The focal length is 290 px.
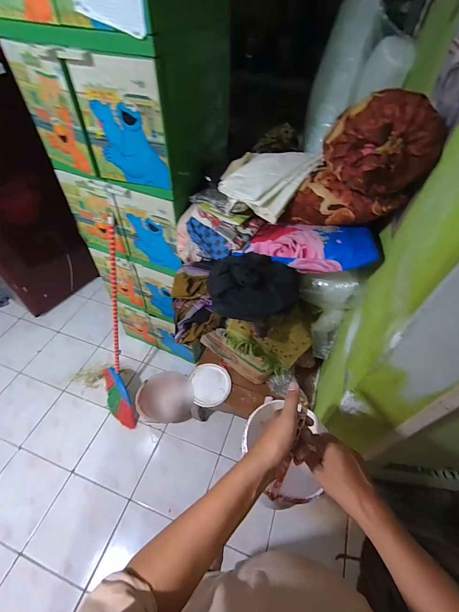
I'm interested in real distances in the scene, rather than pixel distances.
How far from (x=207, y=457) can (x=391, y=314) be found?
1105mm

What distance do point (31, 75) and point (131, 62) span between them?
35.1 cm

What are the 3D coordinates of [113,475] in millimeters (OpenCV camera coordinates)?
(-545, 799, 1349)

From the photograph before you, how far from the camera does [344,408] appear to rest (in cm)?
74.6

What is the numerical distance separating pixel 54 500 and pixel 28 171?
1.65 metres

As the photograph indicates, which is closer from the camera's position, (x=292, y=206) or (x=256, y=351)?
(x=292, y=206)

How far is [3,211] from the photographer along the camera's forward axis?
1.52 meters

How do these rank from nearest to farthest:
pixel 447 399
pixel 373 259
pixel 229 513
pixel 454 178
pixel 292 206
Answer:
pixel 229 513, pixel 454 178, pixel 447 399, pixel 373 259, pixel 292 206

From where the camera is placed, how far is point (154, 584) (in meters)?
0.32

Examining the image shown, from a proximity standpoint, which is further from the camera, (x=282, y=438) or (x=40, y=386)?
(x=40, y=386)

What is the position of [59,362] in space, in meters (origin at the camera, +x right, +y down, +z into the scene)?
(-1.019, 0.340, 1.721)

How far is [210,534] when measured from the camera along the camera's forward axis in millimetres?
355

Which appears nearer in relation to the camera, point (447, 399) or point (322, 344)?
point (447, 399)

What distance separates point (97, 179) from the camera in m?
0.97

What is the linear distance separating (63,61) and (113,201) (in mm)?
392

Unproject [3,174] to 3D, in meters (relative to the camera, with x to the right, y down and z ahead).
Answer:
(-1.164, -0.674, 1.473)

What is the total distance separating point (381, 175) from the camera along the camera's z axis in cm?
57.0

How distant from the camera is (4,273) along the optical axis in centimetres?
163.4

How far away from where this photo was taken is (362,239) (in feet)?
2.54

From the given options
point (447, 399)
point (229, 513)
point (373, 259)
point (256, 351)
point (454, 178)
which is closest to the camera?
point (229, 513)

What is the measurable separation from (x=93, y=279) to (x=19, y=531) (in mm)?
1498

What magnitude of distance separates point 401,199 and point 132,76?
732 millimetres

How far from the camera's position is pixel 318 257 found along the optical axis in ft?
2.58
